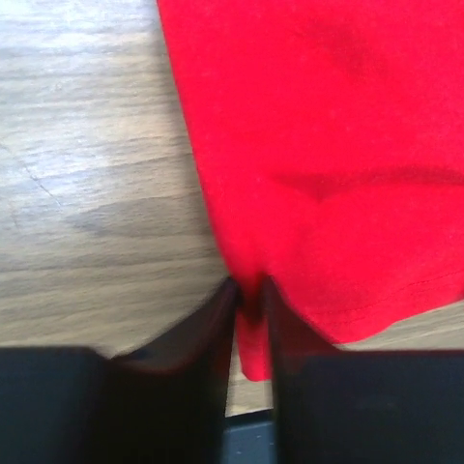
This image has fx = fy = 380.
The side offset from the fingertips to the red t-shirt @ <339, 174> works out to three centimetres to the right.
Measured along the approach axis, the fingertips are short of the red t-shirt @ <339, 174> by two centimetres.
